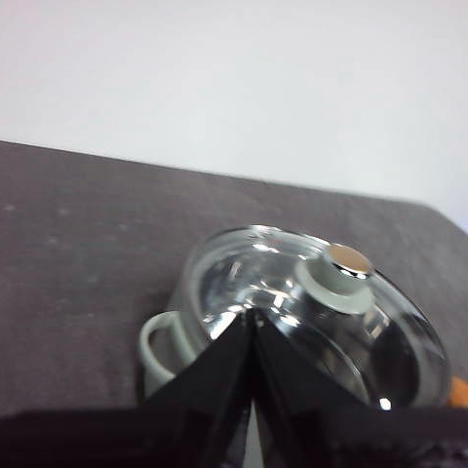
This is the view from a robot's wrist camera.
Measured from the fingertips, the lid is 8.7 inches away.
